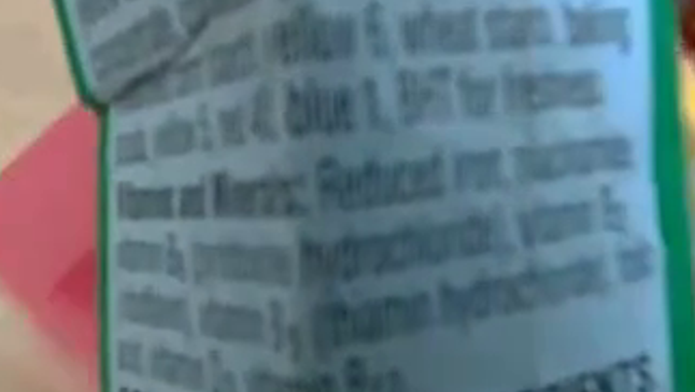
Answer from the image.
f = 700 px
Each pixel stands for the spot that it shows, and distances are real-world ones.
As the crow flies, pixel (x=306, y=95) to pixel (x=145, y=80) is 20 mm.
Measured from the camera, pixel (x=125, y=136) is 68 mm away.
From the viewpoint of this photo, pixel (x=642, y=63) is 69 mm away.
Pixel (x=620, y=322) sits 63 mm from the camera.
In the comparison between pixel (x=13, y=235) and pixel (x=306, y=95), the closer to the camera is pixel (x=306, y=95).
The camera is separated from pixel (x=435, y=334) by 55 mm.
